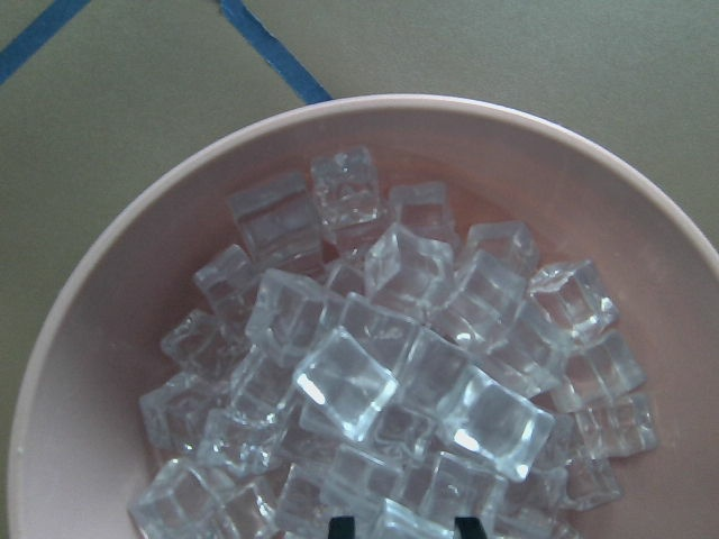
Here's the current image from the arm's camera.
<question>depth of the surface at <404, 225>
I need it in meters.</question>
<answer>approximately 0.173 m</answer>
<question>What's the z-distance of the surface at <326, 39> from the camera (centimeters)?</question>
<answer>approximately 22.7 cm</answer>
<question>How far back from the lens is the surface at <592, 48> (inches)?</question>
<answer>approximately 9.1 in</answer>
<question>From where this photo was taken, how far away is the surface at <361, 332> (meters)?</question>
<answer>approximately 0.162 m</answer>
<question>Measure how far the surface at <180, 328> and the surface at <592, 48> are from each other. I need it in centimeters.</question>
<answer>approximately 21.1 cm</answer>
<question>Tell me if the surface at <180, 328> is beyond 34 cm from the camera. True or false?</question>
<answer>false</answer>
